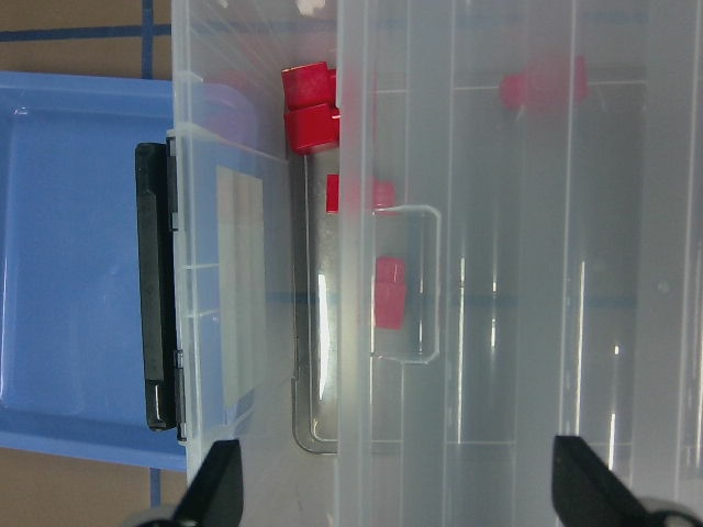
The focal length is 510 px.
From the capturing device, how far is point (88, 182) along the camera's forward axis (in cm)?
46.4

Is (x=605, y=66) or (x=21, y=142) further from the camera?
(x=21, y=142)

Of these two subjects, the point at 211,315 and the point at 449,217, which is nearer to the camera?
the point at 211,315

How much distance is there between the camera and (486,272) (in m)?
0.44

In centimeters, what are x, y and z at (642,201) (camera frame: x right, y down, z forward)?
(23.8, -5.3, 42.2)

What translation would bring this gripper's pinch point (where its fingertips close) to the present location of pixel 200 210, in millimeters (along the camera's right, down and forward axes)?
(-101, -89, 131)

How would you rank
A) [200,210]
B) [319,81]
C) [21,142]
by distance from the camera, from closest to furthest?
[200,210] → [319,81] → [21,142]

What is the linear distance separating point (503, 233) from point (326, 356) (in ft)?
0.61

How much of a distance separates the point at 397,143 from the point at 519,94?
0.11 m

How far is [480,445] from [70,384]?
1.245 feet

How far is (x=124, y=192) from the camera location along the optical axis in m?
0.46

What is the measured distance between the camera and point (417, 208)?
0.44 m

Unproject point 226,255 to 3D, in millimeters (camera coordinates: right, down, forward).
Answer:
(-81, -7, 323)

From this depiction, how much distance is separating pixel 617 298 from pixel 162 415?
0.36 m

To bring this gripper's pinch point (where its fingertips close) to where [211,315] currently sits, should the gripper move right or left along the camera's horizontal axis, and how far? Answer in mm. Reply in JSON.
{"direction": "left", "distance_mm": 98}

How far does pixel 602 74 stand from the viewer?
41.8cm

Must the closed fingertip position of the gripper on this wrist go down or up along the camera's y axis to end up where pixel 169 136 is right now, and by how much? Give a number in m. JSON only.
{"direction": "up", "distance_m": 0.132}

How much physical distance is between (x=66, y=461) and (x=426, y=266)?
38.5cm

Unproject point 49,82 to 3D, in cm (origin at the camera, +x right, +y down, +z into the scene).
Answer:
(-26.2, -15.7, 43.6)

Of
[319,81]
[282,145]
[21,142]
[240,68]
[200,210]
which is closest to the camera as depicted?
[200,210]

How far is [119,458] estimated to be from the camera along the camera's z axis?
1.458ft

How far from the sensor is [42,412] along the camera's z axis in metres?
0.48

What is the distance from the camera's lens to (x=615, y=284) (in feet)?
1.41

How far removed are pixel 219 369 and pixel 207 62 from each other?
0.602 ft

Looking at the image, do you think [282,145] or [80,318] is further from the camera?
[80,318]

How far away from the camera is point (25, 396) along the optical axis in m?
0.48

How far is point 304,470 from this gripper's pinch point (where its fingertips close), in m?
0.33
